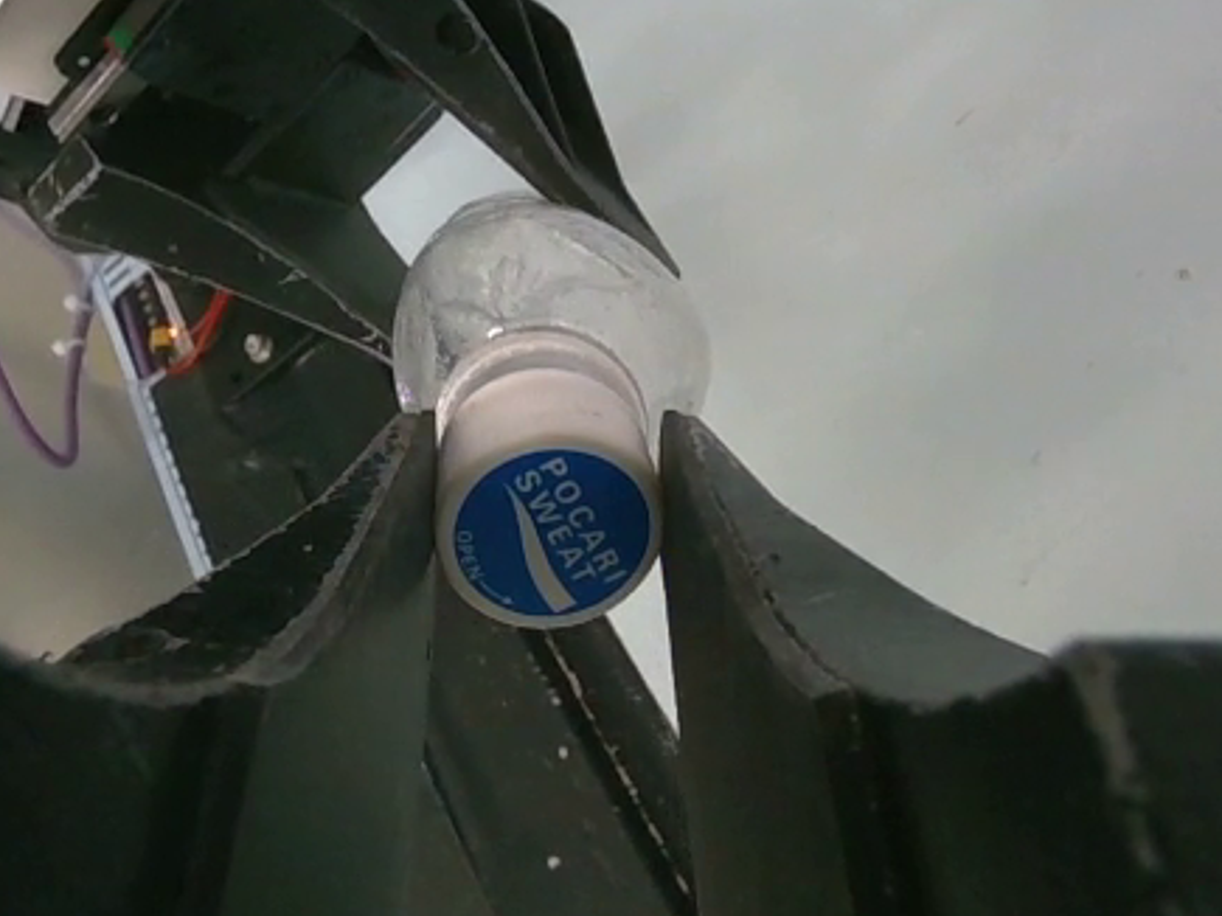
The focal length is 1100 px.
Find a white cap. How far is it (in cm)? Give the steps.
Location: (543, 490)
Opposite edges: (547, 332), (547, 627)
Apparent size = 627 - 332 = 295 px
Physical size ≈ 3.8 cm
Depth = focal length × physical size / apparent size = 1100 × 3.8 / 295 = 14.2 cm
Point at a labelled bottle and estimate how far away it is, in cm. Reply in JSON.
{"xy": [552, 341], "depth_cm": 14.8}
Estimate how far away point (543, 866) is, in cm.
40.3
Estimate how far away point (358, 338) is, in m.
0.271
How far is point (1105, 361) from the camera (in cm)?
39.2
